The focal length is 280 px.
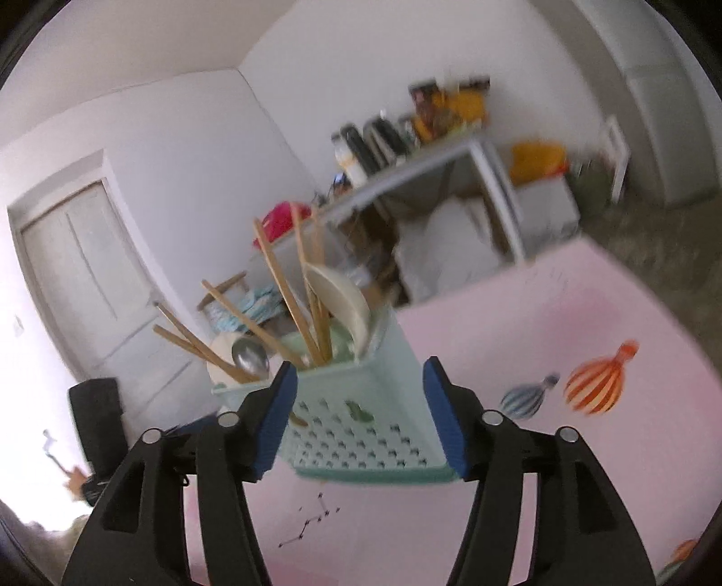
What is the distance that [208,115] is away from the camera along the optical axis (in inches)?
69.90

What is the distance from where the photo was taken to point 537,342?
258mm

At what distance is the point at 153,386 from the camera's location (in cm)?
141.0

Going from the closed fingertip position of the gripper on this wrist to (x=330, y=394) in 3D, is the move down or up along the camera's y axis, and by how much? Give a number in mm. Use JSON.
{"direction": "down", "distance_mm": 25}

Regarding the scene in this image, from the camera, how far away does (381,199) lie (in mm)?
2128

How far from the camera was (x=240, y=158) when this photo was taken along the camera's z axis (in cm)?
196.6

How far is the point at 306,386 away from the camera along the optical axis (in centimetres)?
17.1

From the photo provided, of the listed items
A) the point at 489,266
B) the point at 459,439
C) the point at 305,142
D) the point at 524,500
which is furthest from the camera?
the point at 305,142

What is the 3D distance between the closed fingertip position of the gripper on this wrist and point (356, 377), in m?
0.025

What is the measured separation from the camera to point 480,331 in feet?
1.105

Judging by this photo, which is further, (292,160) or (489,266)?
(292,160)

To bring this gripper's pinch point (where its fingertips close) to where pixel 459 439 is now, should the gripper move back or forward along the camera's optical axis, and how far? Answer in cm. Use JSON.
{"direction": "back", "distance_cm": 5.8}

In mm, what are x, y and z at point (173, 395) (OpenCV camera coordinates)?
(-1252, 665, 1500)

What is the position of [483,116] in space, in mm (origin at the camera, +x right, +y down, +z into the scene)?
(632, -915, 1075)

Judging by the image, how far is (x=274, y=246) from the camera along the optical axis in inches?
49.55

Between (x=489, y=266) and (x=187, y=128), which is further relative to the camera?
(x=187, y=128)

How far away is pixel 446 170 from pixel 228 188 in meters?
1.583

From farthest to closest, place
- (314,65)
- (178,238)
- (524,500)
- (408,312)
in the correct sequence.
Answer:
(314,65), (178,238), (408,312), (524,500)

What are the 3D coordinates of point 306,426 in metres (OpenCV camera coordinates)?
(-0.041, 0.101, 0.200)

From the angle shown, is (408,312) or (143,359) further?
(143,359)

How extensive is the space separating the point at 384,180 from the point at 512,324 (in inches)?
26.57

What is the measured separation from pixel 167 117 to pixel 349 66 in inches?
60.39

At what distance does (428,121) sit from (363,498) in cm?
131.9

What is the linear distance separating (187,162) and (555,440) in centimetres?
230.0

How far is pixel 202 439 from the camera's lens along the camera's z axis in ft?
0.212

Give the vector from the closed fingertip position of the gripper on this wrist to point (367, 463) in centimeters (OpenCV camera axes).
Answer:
(0.7, 10.5, 7.9)

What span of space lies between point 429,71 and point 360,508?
224.9 cm
